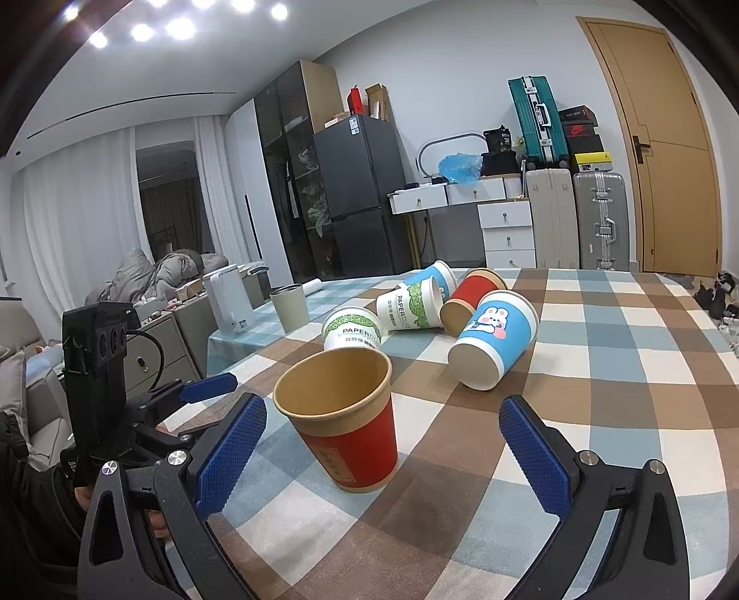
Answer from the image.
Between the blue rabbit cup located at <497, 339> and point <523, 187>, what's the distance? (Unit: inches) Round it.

Point <523, 187> lies at a distance from the blue rabbit cup located at <497, 339> of about 69 inches.

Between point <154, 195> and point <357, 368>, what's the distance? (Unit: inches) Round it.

Point <357, 368> lies at a distance from point <154, 195> of about 188 inches.

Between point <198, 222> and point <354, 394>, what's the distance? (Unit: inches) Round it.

Point <354, 394> lies at a distance from point <198, 222> of about 188 inches.

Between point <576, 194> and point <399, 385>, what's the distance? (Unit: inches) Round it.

Point <399, 385> lies at a distance from point <576, 194> of about 68 inches.

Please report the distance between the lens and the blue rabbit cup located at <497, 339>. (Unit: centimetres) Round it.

The depth of the blue rabbit cup located at <497, 339> is 22 centimetres.

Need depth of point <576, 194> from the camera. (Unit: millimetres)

Point <576, 194> is at a depth of 1288 millimetres.

